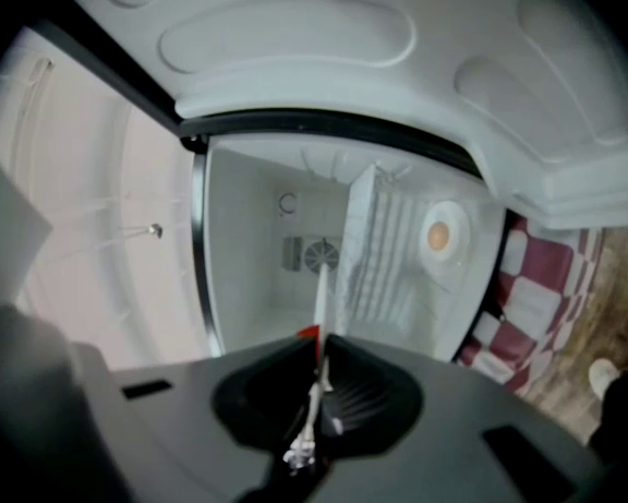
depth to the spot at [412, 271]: 38 cm
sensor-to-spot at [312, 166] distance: 23 cm
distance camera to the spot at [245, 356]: 7 cm
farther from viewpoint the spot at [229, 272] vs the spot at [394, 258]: the spot at [394, 258]
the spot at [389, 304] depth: 41 cm
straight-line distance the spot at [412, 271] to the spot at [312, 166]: 35 cm
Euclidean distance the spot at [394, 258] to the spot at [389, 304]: 13 cm
